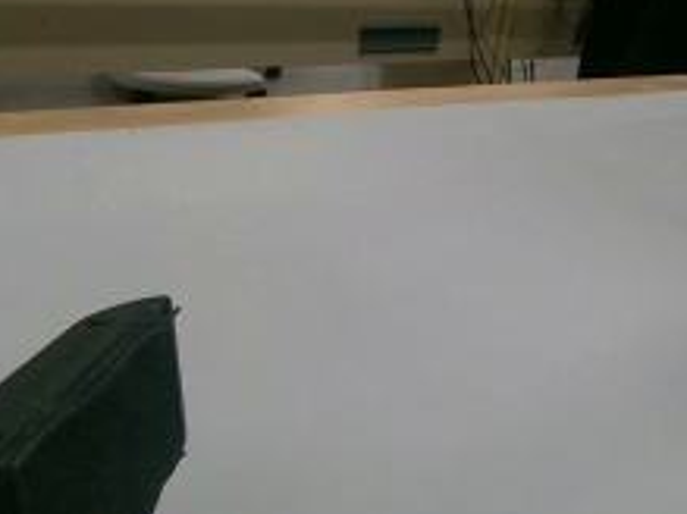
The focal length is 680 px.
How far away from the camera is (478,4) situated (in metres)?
1.63

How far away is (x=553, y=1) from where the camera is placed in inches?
66.83

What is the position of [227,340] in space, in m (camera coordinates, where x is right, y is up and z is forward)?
(-0.042, -0.031, 0.256)

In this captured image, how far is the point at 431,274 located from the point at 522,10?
1562 millimetres

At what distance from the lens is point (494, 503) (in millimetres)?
195

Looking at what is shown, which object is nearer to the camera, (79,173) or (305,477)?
(305,477)

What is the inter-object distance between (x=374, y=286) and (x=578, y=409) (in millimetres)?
100

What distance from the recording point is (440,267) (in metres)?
0.31

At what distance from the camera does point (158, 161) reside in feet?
1.27

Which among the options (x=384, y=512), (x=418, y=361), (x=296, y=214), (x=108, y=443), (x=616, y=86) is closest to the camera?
(x=108, y=443)

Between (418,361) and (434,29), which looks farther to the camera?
(434,29)

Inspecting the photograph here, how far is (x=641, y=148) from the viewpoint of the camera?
458mm

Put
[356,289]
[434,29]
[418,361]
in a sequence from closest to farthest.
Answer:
[418,361] < [356,289] < [434,29]

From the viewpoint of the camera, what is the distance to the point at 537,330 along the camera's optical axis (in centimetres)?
27.1

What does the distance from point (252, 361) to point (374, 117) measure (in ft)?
0.87

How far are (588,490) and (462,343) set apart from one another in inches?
3.03

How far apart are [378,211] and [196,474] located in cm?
18.4

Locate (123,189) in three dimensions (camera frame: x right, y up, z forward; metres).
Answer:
(-0.109, 0.033, 0.355)

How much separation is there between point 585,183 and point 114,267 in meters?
0.27

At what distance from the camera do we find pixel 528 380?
0.800 ft

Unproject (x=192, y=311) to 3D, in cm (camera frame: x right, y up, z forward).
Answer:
(-5.7, -2.2, 26.9)

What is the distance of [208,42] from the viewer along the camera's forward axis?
1.47 meters

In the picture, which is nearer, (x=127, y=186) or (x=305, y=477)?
(x=305, y=477)
